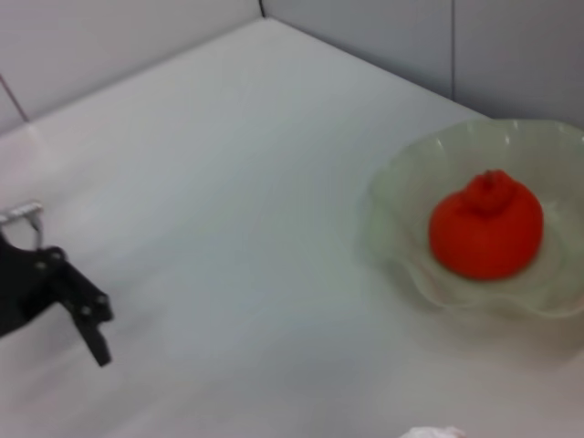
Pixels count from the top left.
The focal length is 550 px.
The distance from the camera to point (270, 409) is 395 mm.
Measured from the camera, the farther of point (67, 196) and point (443, 424) is point (67, 196).
The actual distance between point (204, 84) and point (443, 424) is close to 623 mm.
Point (129, 59) lies at roughly 839 mm from the camera.
The estimated depth of point (204, 84) from the camera is 830 mm.
In this image, the depth of point (186, 369) is roughly 440 mm.
